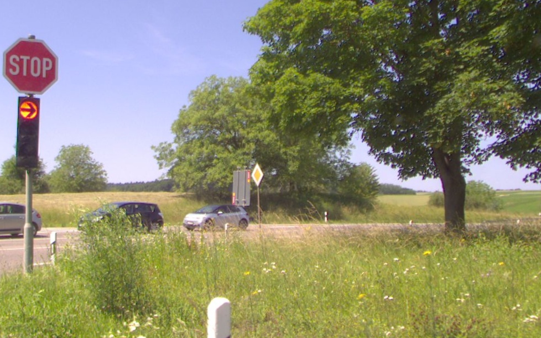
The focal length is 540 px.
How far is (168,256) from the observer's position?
27.8ft

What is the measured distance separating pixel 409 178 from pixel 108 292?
12.6 metres

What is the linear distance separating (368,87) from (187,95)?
43.9m

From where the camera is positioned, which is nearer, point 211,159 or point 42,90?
point 42,90

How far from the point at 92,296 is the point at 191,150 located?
47.4 metres

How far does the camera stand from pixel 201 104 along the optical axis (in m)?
51.8

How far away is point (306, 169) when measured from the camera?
209ft

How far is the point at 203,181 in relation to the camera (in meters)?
48.9

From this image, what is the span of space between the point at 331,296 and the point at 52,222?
28921 millimetres

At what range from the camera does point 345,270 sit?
8.01m

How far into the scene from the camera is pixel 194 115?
5221cm

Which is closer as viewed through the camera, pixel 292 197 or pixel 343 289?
pixel 343 289

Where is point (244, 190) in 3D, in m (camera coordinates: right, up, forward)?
(-2.20, -1.62, 43.87)

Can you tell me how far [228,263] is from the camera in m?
8.42

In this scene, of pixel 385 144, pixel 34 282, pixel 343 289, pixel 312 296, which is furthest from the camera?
pixel 385 144

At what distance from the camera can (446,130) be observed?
43.2 feet

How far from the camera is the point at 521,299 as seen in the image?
22.3ft

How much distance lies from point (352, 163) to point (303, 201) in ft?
24.7

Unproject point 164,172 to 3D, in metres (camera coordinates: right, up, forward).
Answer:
(-10.65, -0.37, 53.66)

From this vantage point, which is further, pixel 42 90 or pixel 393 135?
pixel 393 135

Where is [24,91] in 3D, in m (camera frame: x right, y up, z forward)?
(-4.15, 1.28, 8.79)

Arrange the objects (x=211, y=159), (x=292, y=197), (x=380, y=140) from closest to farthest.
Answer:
(x=380, y=140) < (x=211, y=159) < (x=292, y=197)

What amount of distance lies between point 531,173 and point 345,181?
146ft
